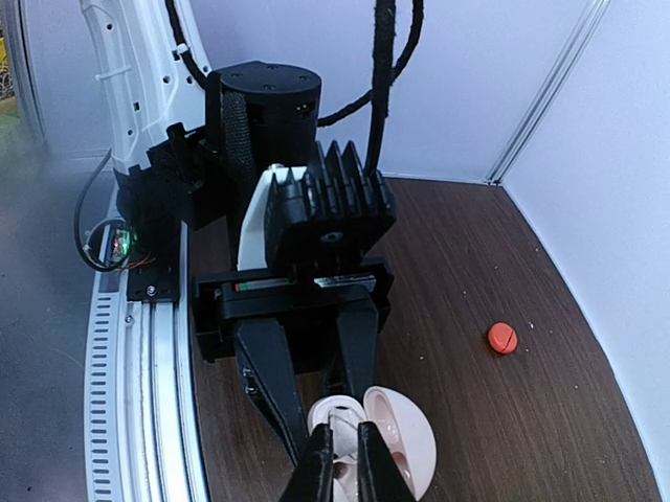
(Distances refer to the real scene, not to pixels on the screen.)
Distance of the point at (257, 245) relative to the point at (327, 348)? Approximately 6.3 cm.
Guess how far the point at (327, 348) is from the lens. 17.5 cm from the camera.
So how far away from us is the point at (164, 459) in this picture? 28.6 cm, roughly.
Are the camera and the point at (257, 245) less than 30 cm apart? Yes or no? yes
